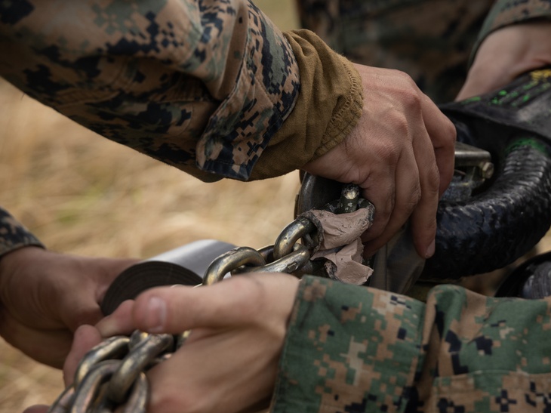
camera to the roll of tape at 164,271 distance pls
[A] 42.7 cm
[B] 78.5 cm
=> B
